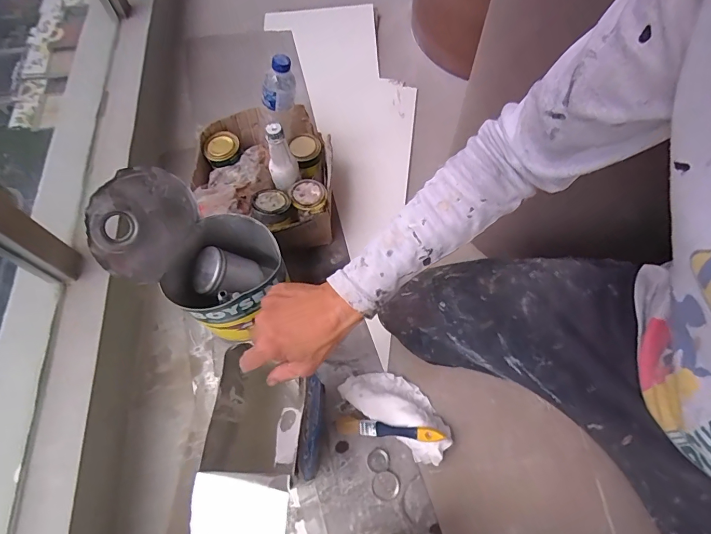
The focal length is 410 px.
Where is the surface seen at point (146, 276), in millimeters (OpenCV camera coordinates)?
(-284, 13, 552)

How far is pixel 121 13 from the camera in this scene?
888mm

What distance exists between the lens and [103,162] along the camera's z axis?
0.863 m

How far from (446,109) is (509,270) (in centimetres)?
55.0

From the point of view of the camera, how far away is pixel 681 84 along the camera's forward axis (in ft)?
0.760

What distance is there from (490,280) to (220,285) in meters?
0.406

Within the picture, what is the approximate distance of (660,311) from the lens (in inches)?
16.56

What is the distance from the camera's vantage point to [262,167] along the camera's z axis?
0.766 meters

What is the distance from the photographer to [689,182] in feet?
0.783

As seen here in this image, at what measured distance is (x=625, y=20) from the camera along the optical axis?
26.7 centimetres

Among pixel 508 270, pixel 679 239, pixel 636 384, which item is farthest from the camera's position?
pixel 508 270

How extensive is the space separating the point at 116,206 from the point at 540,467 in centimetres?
72.0

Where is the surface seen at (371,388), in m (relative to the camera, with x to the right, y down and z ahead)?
(0.027, 0.202, 0.677)

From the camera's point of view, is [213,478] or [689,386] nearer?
[689,386]

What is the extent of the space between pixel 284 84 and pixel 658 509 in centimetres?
78.0

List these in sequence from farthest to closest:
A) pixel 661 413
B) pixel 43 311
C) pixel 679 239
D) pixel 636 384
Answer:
pixel 43 311
pixel 636 384
pixel 661 413
pixel 679 239

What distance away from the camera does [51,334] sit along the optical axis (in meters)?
0.636

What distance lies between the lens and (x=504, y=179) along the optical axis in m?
0.389

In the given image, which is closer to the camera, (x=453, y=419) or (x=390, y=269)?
(x=390, y=269)

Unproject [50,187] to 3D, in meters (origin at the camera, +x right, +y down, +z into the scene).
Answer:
(-0.973, -0.254, 1.294)

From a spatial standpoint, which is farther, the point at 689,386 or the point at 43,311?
the point at 43,311

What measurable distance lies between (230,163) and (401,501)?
668mm

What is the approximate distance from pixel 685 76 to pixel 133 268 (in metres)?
0.579
